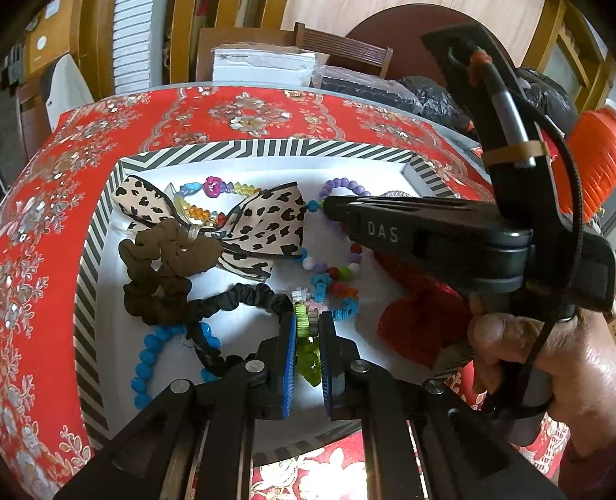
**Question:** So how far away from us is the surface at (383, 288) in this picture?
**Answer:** 7.0 in

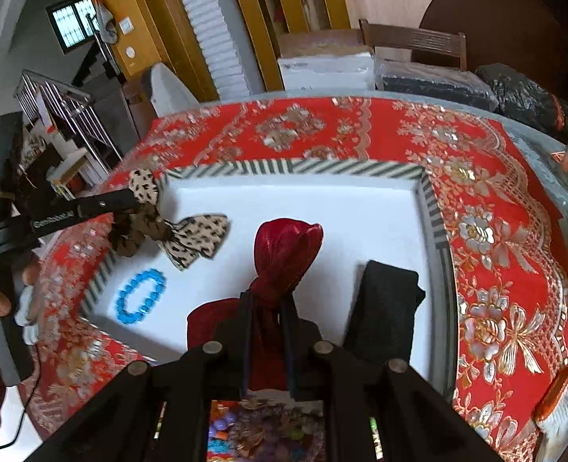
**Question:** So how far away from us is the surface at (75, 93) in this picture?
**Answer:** 51.5 in

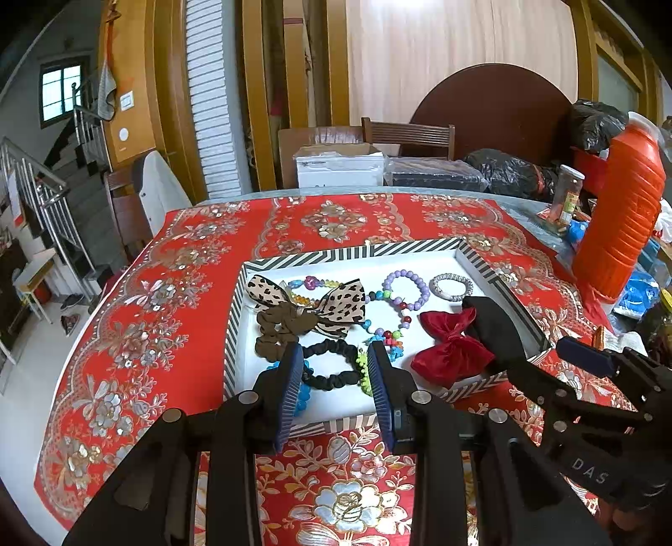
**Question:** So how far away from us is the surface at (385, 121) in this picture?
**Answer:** 40.3 in

